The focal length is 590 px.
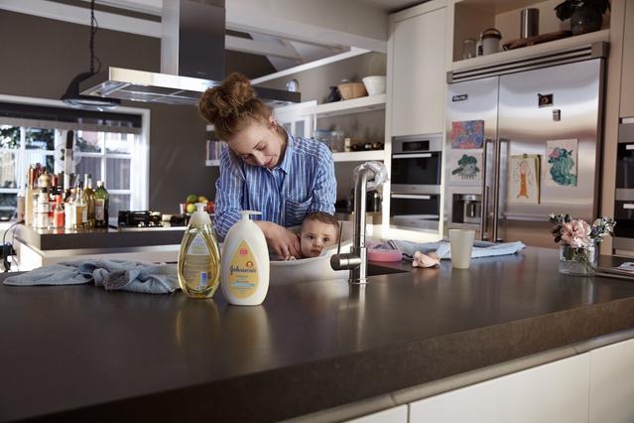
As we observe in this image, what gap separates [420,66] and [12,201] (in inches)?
188

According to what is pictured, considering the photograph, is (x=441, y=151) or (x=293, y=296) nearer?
(x=293, y=296)

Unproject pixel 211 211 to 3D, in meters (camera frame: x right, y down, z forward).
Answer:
(-0.87, 0.00, 4.89)

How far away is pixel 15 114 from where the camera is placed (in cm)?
628

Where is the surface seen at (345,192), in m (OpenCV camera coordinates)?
(0.29, -0.20, 6.03)

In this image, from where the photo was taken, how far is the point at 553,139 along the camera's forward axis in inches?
145

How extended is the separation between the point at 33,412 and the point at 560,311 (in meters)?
1.01

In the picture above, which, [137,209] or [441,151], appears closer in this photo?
[441,151]

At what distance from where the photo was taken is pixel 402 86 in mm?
4832

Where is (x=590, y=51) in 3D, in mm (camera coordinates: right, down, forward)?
(1611, -943, 3475)

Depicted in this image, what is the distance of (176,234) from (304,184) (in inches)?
71.5

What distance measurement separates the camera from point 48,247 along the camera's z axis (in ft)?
10.8

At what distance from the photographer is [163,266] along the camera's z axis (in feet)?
4.71

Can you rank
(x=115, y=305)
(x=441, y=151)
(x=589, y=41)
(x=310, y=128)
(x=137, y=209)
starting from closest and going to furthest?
(x=115, y=305) → (x=589, y=41) → (x=441, y=151) → (x=310, y=128) → (x=137, y=209)

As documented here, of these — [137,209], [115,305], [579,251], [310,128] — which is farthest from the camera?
[137,209]

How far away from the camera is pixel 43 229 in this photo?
3553 millimetres

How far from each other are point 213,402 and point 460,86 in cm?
392

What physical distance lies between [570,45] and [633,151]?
769mm

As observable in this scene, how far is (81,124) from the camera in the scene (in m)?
6.75

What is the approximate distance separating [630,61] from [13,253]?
4.26 metres

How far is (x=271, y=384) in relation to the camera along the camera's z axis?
79 centimetres

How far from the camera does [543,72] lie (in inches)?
147

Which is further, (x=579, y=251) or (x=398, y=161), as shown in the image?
(x=398, y=161)
